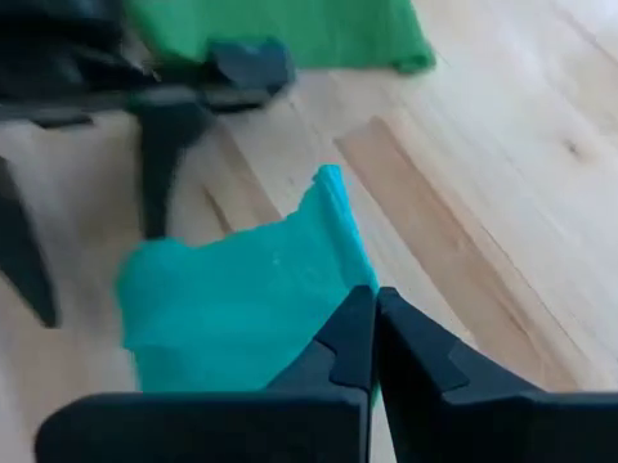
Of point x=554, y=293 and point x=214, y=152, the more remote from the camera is point x=214, y=152.
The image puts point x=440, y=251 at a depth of 0.194 m.
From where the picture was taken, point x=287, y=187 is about 0.208 m away.
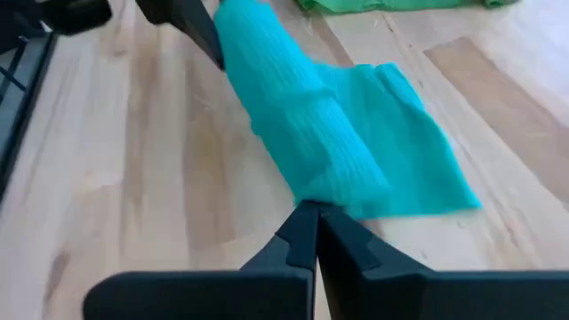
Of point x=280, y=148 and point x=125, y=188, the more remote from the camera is point x=125, y=188.
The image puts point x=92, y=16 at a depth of 0.181 m.
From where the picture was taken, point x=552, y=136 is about 0.142 m away.
